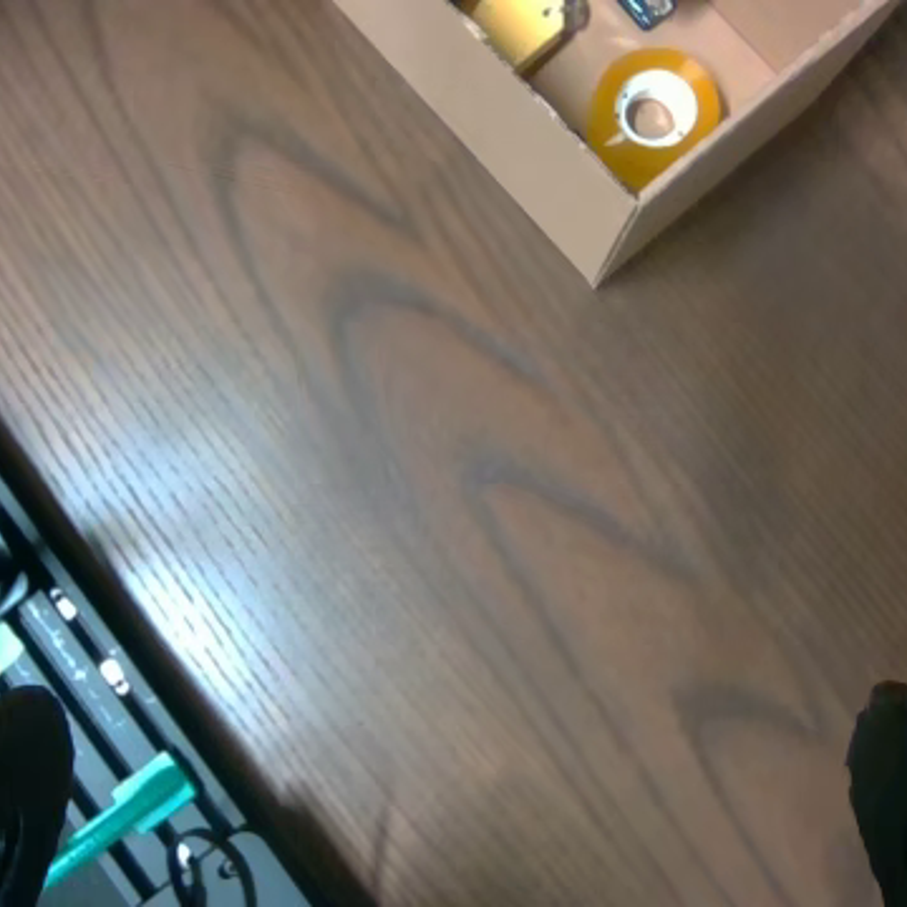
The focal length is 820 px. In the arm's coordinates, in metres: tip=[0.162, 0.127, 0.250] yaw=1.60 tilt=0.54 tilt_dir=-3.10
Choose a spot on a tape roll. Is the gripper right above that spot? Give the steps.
Tape roll: pixel (653, 104)
Going straight down, the gripper lands at: (457, 596)
Error right in the image ~ 0.085 m
Error up in the image ~ 0.214 m
Image right, in the arm's axes = (cos(yaw), sin(yaw)) = (cos(1.60), sin(1.60)) = (-0.029, 1.000)
Image up, in the arm's axes = (-sin(yaw), cos(yaw)) = (-1.000, -0.029)
Move = error right * image right + error up * image up = 0.085 * (-0.029, 1.000) + 0.214 * (-1.000, -0.029) = (-0.216, 0.079) m
Target = tip + move = (0.162, 0.127) + (-0.216, 0.079) = (-0.054, 0.206) m
Distance to move = sqrt((-0.216)**2 + 0.079**2) = 0.230 m
Lined up (within 0.02 m)? 0.230 >= 0.02, so no
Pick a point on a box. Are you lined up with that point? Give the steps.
Box: pixel (502, 104)
Going straight down, the gripper lands at: (457, 596)
Error right in the image ~ 0.015 m
Error up in the image ~ 0.180 m
Image right, in the arm's axes = (cos(yaw), sin(yaw)) = (cos(1.60), sin(1.60)) = (-0.029, 1.000)
Image up, in the arm's axes = (-sin(yaw), cos(yaw)) = (-1.000, -0.029)
Move = error right * image right + error up * image up = 0.015 * (-0.029, 1.000) + 0.180 * (-1.000, -0.029) = (-0.180, 0.010) m
Target = tip + move = (0.162, 0.127) + (-0.180, 0.010) = (-0.018, 0.137) m
Distance to move = sqrt((-0.180)**2 + 0.010**2) = 0.180 m
Lined up (within 0.02 m)? 0.180 >= 0.02, so no
